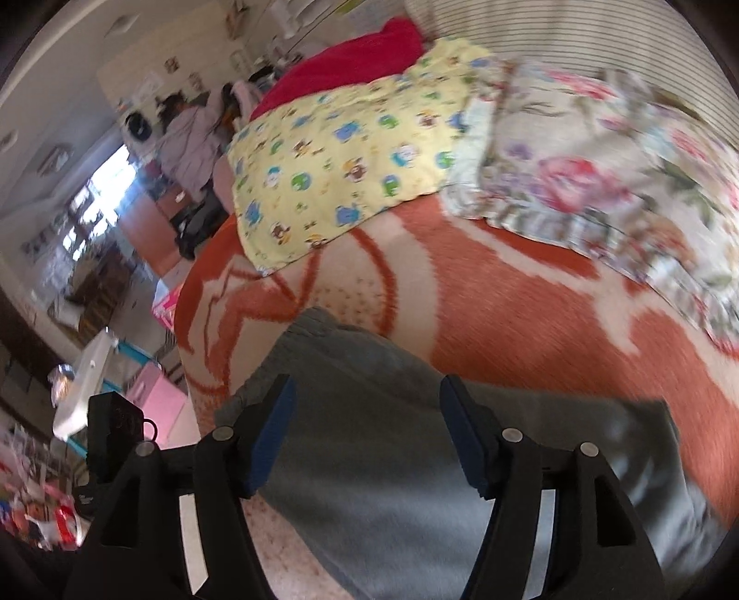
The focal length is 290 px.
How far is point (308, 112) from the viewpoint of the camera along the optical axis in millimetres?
366

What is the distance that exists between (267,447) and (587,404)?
19.4cm

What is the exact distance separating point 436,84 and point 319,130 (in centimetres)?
19.3

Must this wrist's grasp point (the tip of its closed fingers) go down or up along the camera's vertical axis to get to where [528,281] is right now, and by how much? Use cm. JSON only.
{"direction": "up", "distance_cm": 5.8}

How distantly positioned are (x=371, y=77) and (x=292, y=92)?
6.10 inches

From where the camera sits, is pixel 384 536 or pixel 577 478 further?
pixel 384 536

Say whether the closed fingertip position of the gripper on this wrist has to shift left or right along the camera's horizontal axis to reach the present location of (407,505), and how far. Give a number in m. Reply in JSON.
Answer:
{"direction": "right", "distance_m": 0.023}

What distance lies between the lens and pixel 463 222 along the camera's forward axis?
0.32 metres

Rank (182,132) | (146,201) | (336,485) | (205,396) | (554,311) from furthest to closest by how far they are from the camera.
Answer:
1. (146,201)
2. (182,132)
3. (205,396)
4. (554,311)
5. (336,485)

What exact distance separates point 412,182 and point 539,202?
156 millimetres

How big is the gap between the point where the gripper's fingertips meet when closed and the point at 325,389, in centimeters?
9.6

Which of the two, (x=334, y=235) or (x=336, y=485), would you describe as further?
(x=334, y=235)

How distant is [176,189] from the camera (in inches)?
61.84

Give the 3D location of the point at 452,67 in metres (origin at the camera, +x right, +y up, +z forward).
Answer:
(0.142, 0.391, 0.329)

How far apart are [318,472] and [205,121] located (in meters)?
1.76

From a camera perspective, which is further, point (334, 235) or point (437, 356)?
point (334, 235)

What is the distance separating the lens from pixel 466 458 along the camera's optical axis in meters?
0.08

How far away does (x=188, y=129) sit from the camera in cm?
115.7

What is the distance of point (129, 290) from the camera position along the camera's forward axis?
2946 mm

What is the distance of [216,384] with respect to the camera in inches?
13.27

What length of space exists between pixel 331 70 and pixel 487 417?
1.989ft

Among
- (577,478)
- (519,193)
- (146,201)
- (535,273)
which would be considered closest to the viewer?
(577,478)

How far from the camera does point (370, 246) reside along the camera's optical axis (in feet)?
1.17

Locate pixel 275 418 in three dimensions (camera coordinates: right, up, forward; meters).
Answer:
(-0.031, -0.039, 0.088)

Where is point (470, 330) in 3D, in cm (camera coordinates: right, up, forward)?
(9.3, -2.4, 24.2)

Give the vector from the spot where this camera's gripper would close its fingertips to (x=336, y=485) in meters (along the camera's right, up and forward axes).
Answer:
(-0.020, -0.081, 0.026)

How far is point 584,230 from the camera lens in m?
0.23
